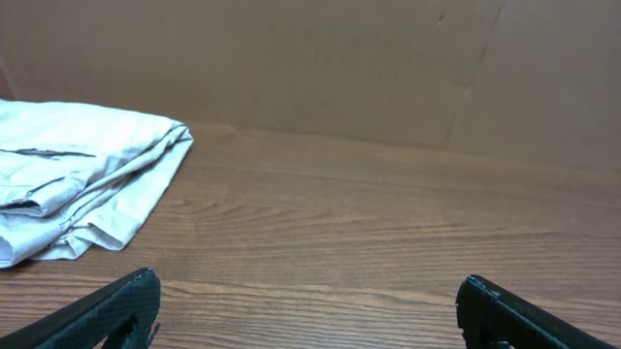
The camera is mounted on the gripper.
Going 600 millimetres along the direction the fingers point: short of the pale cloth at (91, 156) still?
nope

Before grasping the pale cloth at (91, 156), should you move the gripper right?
nope

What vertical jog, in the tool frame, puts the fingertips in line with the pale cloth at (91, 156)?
down 64 millimetres

